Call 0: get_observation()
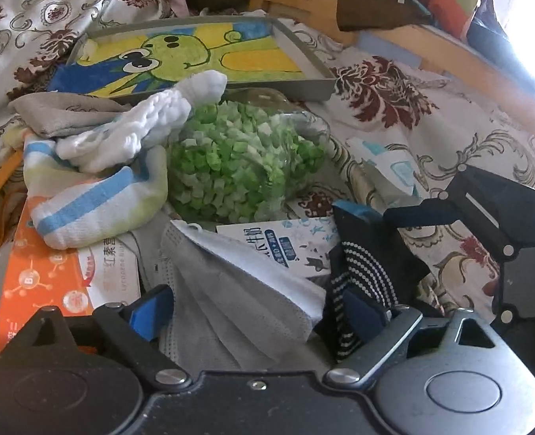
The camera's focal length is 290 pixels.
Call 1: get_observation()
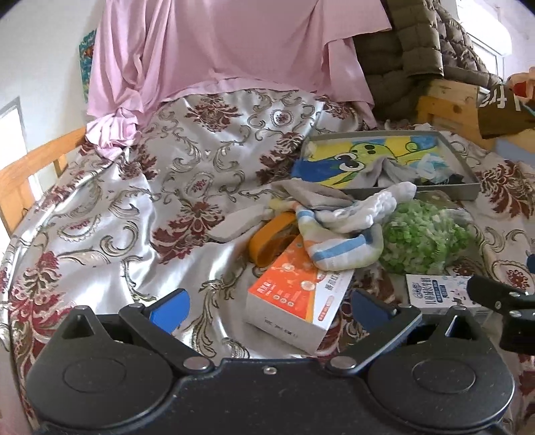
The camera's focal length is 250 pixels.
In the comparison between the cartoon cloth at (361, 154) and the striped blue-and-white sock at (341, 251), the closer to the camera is the striped blue-and-white sock.
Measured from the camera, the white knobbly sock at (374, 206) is 9.7 in away.
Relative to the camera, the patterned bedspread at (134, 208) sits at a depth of 14.0 in.
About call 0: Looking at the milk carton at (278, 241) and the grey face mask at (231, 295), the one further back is the milk carton.
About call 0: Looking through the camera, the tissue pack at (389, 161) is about 8.9 in away.
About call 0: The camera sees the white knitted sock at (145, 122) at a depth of 6.0 in.
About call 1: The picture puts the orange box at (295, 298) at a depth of 8.2 in.
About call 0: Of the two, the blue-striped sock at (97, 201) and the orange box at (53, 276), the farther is the blue-striped sock.
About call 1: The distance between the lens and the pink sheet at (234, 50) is 31.7 in.
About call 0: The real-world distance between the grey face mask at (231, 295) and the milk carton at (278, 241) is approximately 2.9 in.
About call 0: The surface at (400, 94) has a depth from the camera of 13.7 in.
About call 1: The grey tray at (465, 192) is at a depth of 13.3 in.
